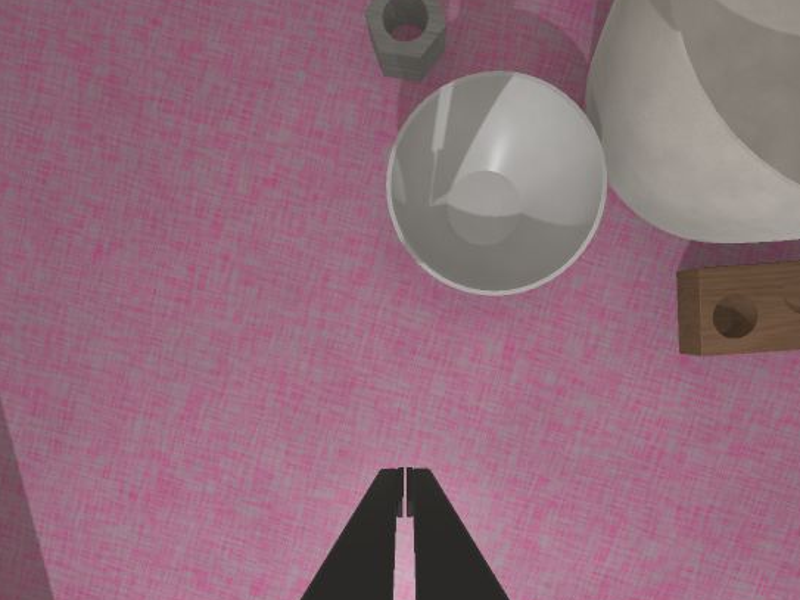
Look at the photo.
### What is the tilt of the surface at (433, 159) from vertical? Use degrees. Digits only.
44

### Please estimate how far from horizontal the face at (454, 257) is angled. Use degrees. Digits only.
45

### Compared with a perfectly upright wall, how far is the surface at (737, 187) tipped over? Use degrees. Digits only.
2

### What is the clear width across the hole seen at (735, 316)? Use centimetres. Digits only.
2.4

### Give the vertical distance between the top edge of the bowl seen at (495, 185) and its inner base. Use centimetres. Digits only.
3.7

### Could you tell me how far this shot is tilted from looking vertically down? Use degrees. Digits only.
5

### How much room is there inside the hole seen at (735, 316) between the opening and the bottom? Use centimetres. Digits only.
1.6

